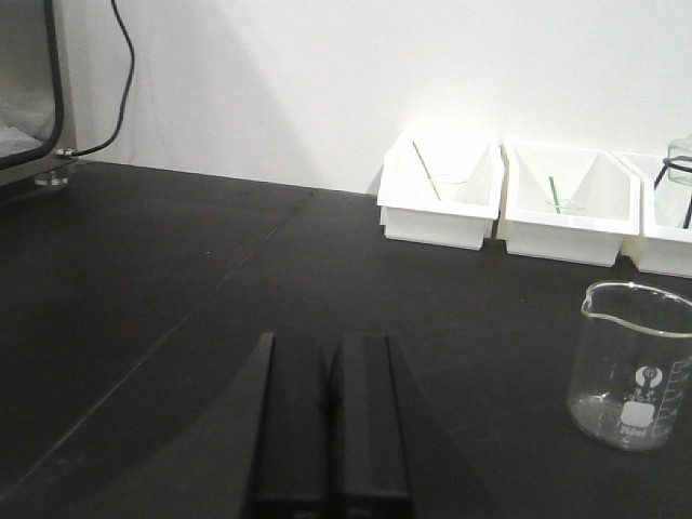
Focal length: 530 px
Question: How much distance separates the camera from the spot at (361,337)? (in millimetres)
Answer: approx. 109 millimetres

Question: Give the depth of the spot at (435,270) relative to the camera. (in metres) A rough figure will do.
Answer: approx. 0.65 metres

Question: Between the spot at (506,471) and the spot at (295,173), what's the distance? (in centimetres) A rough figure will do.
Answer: approx. 69 centimetres

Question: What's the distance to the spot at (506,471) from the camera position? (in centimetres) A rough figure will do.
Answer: approx. 35 centimetres

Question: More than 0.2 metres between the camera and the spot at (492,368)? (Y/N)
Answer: Y

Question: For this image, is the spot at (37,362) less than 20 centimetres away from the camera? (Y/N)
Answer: N

